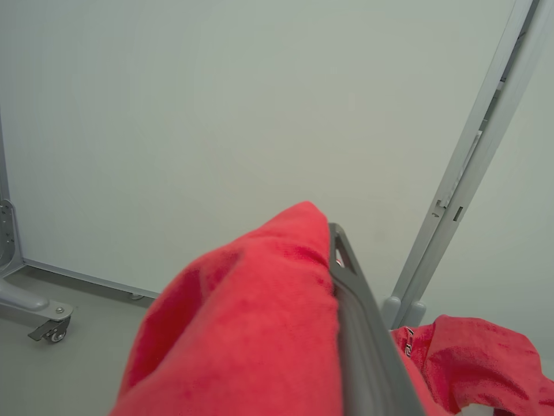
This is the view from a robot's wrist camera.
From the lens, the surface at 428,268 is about 0.63 metres away.
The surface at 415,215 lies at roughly 0.60 metres from the camera.
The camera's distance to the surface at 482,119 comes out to 0.51 metres.
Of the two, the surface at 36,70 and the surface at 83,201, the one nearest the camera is the surface at 36,70.
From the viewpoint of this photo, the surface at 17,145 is 0.67 metres away.
